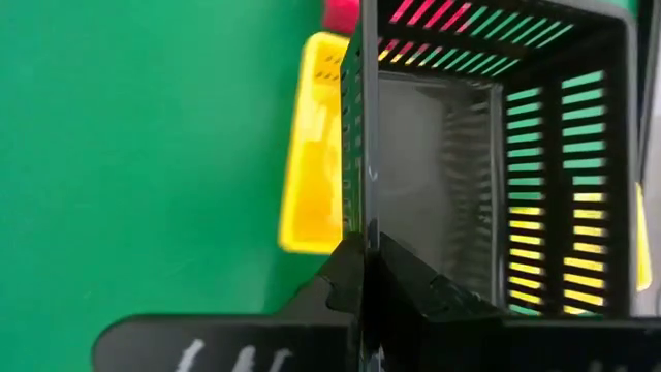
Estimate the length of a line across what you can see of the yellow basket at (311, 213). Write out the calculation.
Actual span: about 14.7 cm
Edge pixels: (309, 252), (317, 33)
Apparent span = sqrt((317 - 309)^2 + (252 - 33)^2) = 219 px
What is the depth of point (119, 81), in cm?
24.3
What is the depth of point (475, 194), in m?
0.187
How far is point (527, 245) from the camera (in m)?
0.177
